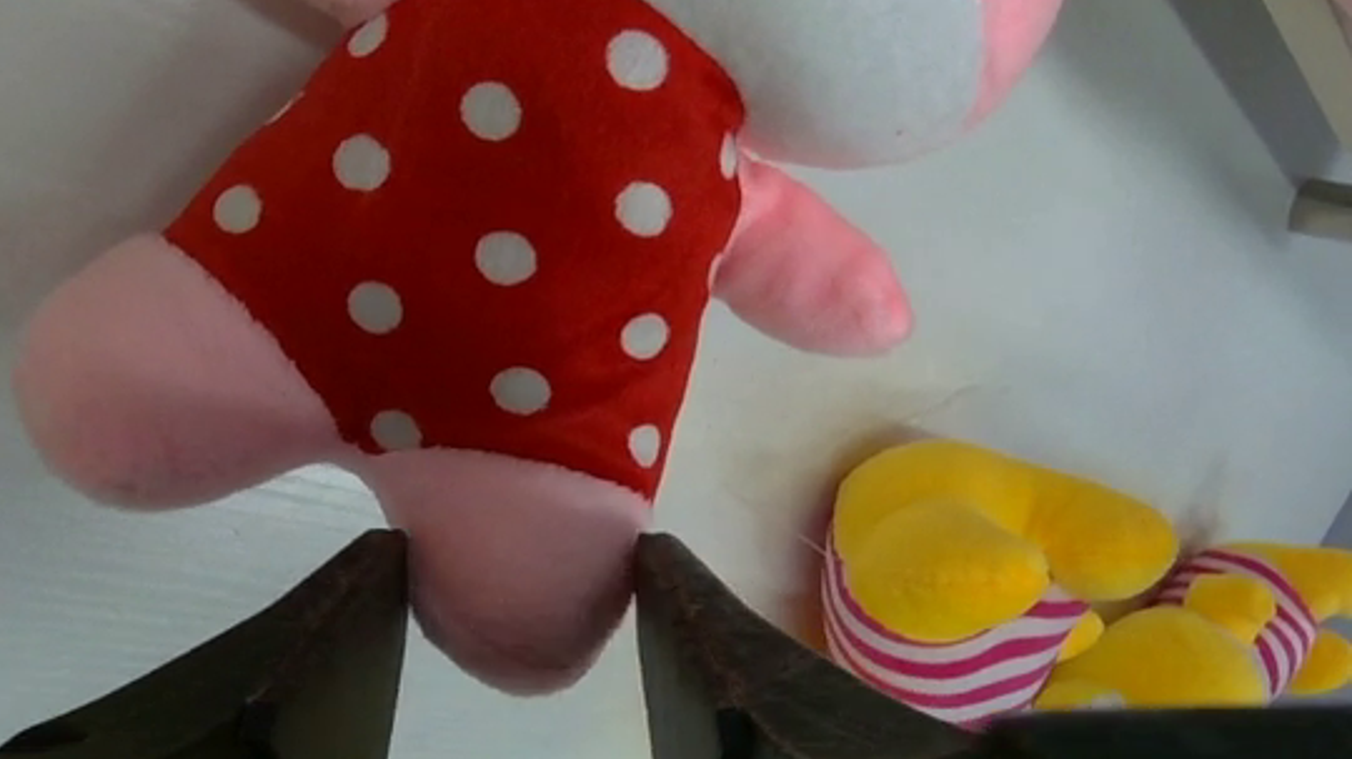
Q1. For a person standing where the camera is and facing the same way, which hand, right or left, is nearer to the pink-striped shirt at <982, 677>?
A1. right

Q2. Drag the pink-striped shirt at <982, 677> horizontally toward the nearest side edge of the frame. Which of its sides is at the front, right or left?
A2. right

